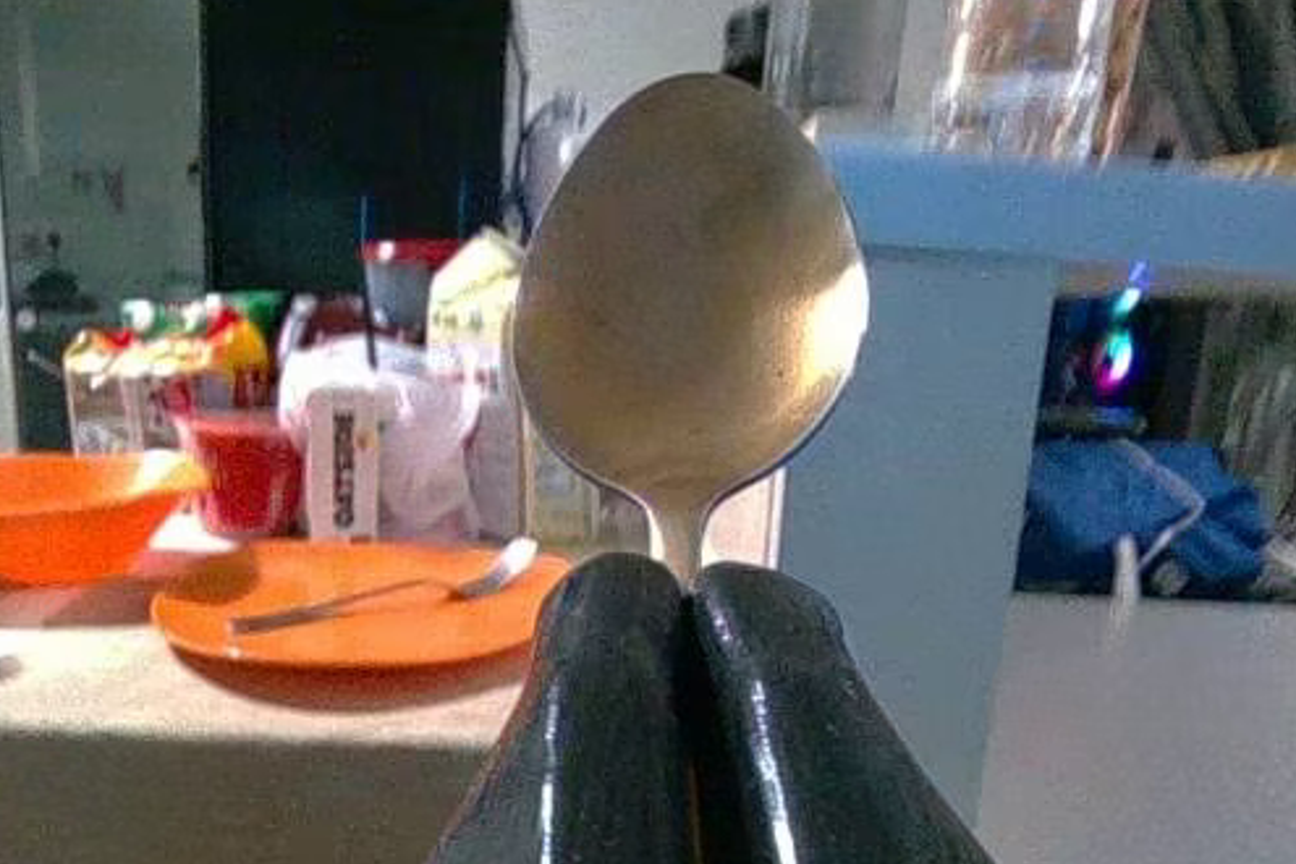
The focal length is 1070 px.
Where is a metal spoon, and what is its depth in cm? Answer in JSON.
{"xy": [692, 305], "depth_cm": 13.3}
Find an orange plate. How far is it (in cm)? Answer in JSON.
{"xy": [362, 611], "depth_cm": 57.0}
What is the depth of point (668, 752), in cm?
7.0
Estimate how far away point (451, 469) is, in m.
0.728
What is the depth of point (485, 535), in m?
0.758
